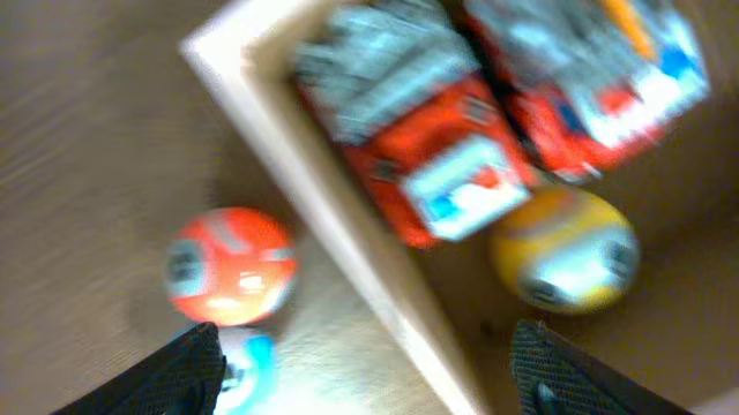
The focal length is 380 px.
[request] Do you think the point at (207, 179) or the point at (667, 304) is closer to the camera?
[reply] The point at (667, 304)
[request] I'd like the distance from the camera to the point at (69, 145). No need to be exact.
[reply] About 212 millimetres
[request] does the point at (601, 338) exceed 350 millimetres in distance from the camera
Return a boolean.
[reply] False
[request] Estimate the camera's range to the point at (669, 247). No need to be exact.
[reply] About 201 millimetres
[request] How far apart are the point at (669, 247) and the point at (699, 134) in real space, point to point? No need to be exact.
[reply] About 61 millimetres
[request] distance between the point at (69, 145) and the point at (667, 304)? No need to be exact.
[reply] About 321 millimetres
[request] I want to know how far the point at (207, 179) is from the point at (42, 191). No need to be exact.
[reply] About 102 millimetres
